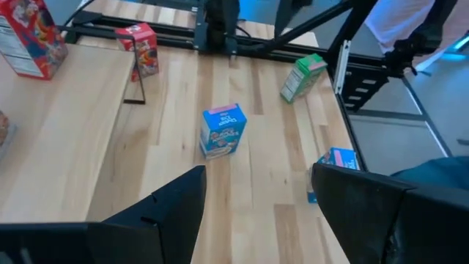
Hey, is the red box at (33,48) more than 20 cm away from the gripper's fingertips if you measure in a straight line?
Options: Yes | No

Yes

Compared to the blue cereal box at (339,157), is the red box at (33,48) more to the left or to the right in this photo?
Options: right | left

left

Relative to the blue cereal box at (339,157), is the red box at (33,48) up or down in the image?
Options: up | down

up

